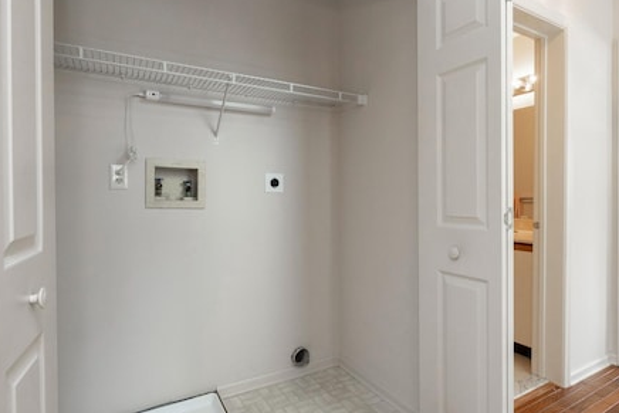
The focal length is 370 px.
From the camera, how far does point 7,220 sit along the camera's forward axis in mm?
805

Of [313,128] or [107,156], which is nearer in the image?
[107,156]

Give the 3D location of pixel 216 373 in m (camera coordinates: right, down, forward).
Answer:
(-0.52, 0.96, 2.14)

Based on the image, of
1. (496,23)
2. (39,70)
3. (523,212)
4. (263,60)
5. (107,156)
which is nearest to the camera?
(39,70)

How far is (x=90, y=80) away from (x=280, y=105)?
37.5 inches

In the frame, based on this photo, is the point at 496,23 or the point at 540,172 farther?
the point at 540,172

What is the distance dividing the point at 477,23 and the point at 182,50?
149 cm

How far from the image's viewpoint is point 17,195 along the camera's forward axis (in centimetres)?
86

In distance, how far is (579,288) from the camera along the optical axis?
209 cm

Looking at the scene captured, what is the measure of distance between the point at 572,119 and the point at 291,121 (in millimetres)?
1684

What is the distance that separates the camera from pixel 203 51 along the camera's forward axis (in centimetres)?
210

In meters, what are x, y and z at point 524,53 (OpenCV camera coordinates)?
(1.84, -1.30, 2.99)

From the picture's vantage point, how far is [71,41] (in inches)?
72.5

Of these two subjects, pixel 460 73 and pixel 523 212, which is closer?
pixel 460 73

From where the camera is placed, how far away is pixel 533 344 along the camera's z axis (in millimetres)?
2173

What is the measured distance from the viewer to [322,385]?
2215 millimetres

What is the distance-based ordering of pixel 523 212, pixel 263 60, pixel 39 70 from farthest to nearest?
pixel 523 212, pixel 263 60, pixel 39 70

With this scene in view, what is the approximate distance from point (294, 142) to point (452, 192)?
45.5 inches

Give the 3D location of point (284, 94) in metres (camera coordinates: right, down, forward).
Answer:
(-0.12, -0.62, 2.09)

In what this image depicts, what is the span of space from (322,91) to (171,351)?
1623mm

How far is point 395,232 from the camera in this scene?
195cm

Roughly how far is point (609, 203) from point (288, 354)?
2.31 metres

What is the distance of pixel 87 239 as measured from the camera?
1865 millimetres
